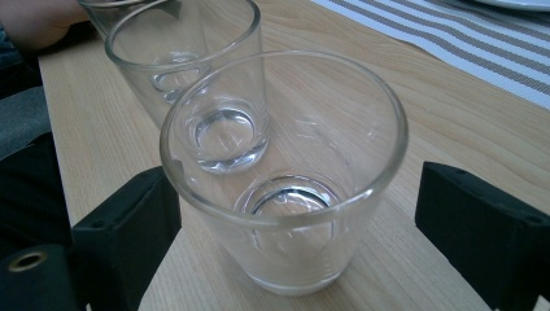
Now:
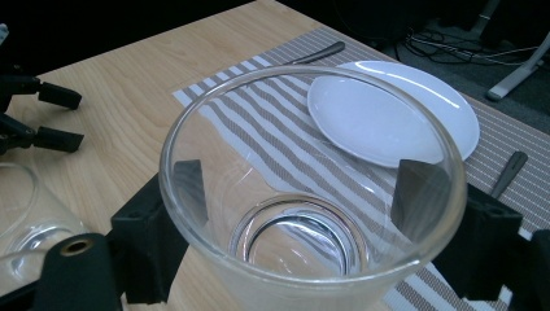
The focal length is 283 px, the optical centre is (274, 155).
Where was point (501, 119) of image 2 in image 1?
out of view
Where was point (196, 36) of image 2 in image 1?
out of view
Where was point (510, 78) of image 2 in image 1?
out of view
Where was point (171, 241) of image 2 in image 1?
on the gripper
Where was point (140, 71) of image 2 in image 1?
out of view
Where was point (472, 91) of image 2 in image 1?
out of view
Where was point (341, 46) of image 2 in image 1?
out of view
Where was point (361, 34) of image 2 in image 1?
out of view
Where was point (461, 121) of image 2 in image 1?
out of view
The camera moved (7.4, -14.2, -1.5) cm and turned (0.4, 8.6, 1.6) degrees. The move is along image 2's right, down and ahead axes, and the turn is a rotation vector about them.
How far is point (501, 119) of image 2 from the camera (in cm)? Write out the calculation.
Match in image 1: out of view, so can't triangulate
Depth by eye ~ 35.6 cm
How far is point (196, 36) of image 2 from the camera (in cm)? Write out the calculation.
Match in image 1: out of view, so can't triangulate
Depth by eye ~ 48.5 cm
